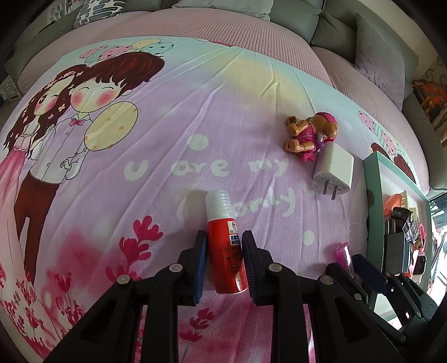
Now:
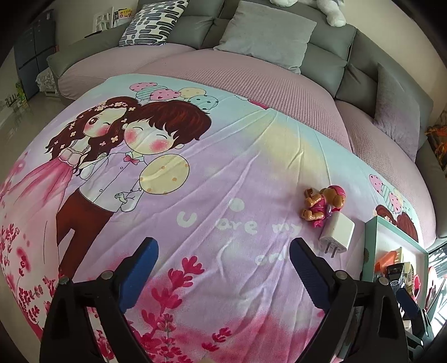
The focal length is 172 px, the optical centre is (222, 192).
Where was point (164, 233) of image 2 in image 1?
[110, 192]
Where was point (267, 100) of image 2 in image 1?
[232, 40]
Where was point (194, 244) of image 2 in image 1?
[146, 200]
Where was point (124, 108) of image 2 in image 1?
[72, 76]
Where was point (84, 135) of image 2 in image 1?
[35, 115]
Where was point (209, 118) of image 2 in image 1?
[162, 60]
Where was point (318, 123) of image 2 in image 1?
[293, 60]
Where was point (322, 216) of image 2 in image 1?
[312, 147]
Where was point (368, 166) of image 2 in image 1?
[355, 104]
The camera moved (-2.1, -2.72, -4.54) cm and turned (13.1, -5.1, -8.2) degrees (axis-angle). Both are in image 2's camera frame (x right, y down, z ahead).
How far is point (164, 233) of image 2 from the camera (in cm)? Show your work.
Match in image 1: (110, 192)
Lens distortion: too large to triangulate
Estimated depth ≈ 17.3 cm
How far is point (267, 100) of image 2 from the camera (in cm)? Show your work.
Match in image 1: (232, 40)
Lens distortion: too large to triangulate
Estimated depth ≈ 38.3 cm
